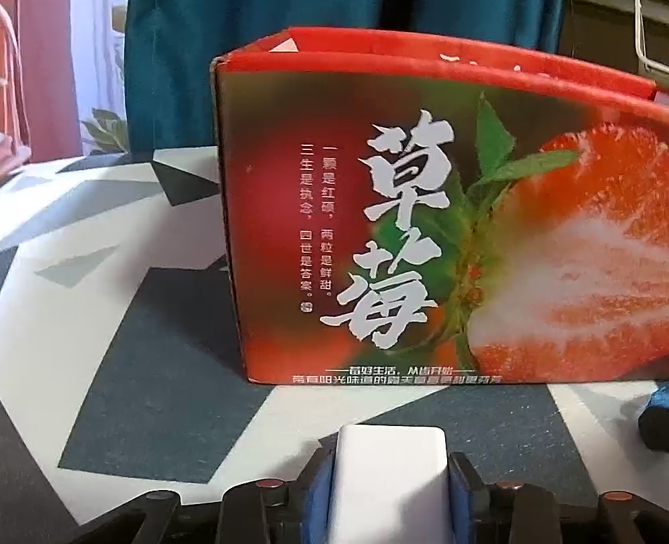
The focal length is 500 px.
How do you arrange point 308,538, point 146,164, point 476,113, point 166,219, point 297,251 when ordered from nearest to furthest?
point 308,538, point 476,113, point 297,251, point 166,219, point 146,164

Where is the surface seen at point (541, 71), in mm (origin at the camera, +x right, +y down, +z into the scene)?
(152, -158, 337)

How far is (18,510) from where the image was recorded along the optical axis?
0.458 feet

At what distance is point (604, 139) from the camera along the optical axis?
0.481ft

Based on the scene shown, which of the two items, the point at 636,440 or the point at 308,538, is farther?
the point at 636,440

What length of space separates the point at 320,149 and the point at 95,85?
0.863 metres

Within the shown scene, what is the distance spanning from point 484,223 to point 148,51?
16.72 inches

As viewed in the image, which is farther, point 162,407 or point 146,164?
point 146,164

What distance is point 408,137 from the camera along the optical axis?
150 mm

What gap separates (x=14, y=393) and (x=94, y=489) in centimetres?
7.6

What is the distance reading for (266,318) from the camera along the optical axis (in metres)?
0.184

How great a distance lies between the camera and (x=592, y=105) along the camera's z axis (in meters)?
0.141

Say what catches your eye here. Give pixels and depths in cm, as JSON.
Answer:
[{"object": "white plug-in charger", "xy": [389, 505], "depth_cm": 11.8}, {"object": "tall red strawberry-printed box", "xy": [530, 241], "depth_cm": 16.7}, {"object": "table", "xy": [30, 328], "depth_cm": 23.2}]

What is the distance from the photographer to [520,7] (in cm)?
46.0

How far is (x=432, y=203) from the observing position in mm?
160

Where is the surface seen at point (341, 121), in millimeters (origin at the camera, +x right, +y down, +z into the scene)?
(1, -46, 148)

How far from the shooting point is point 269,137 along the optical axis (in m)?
0.150

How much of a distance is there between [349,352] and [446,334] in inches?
1.50
